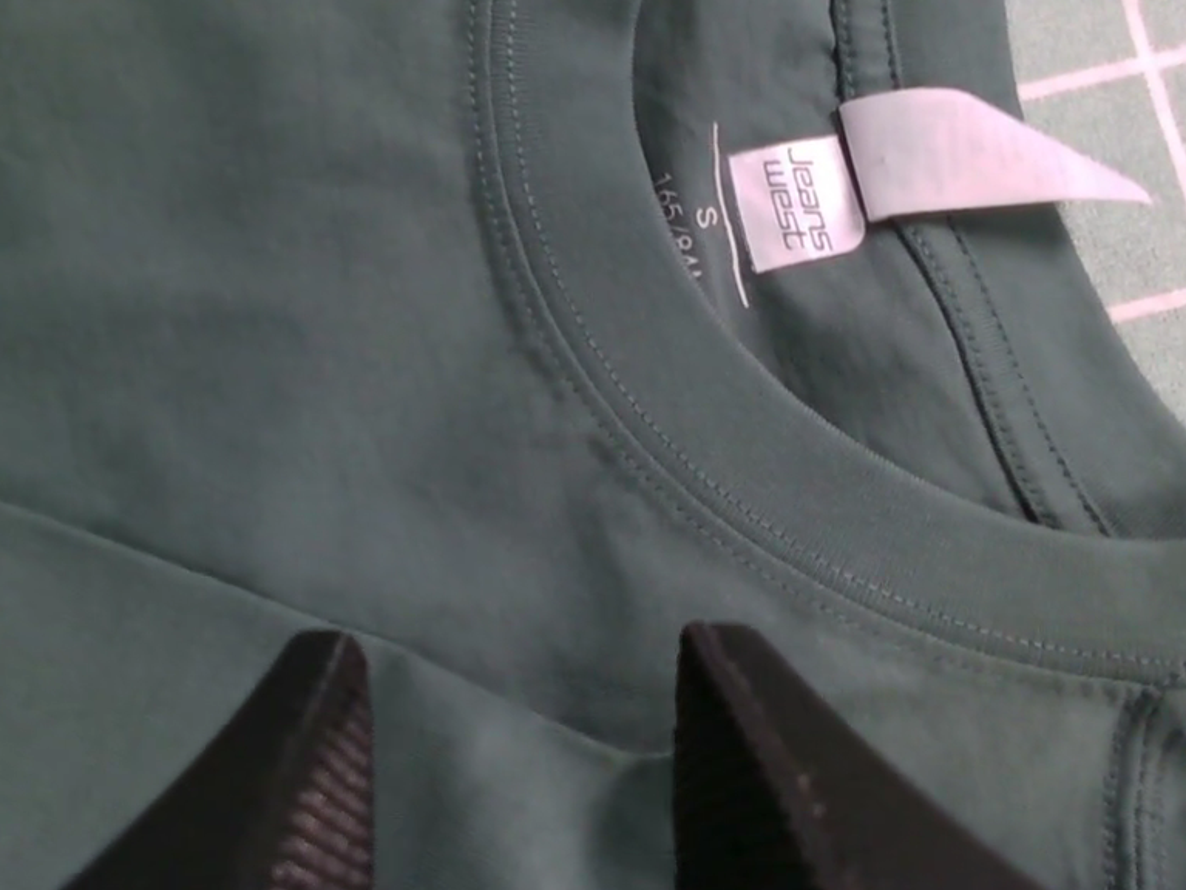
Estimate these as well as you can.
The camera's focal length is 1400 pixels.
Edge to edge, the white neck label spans 2.0 centimetres.
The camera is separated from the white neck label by 23.3 centimetres.
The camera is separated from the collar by 22.5 centimetres.
